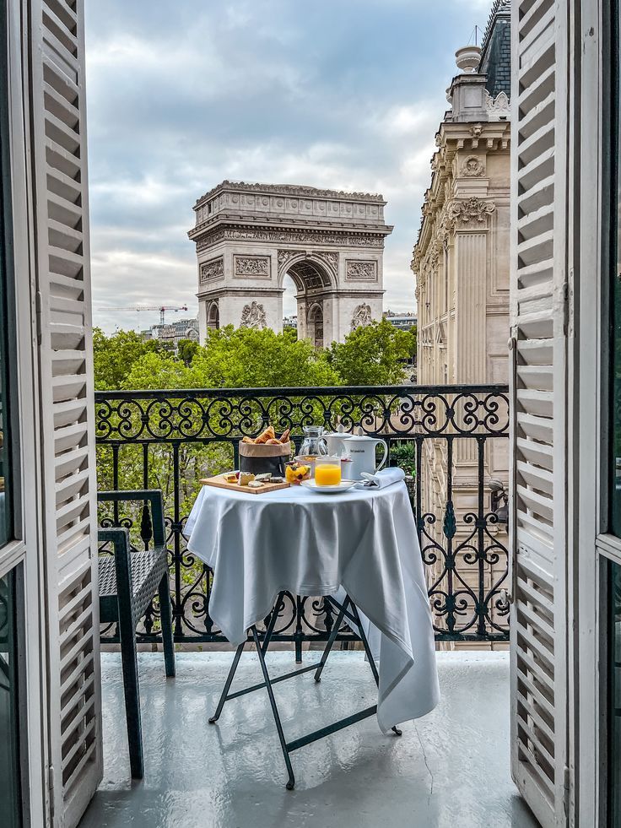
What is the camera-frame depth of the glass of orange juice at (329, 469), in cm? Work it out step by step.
Opposite edges: (327, 456), (327, 486)
Physical size across the view ~ 9.6 cm
Apparent size = 486 - 456 = 30 px
Focal length ~ 640 px
Distance = focal length * physical size / apparent size = 640 * 9.6 / 30 = 204.8 cm
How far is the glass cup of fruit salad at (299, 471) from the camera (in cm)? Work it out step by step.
Opposite edges: (284, 472), (310, 472)
Physical size across the view ~ 8.8 cm
Apparent size = 310 - 284 = 26 px
Distance = focal length * physical size / apparent size = 640 * 8.8 / 26 = 216.6 cm
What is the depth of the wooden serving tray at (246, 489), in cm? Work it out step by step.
Opposite edges: (205, 478), (282, 489)
Physical size across the view ~ 25.3 cm
Apparent size = sqrt((282 - 205)**2 + (489 - 478)**2) = 78 px
Distance = focal length * physical size / apparent size = 640 * 25.3 / 78 = 207.6 cm
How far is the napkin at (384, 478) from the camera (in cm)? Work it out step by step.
Opposite edges: (356, 483), (404, 472)
Physical size across the view ~ 16.2 cm
Apparent size = sqrt((404 - 356)**2 + (483 - 472)**2) = 49 px
Distance = focal length * physical size / apparent size = 640 * 16.2 / 49 = 211.6 cm
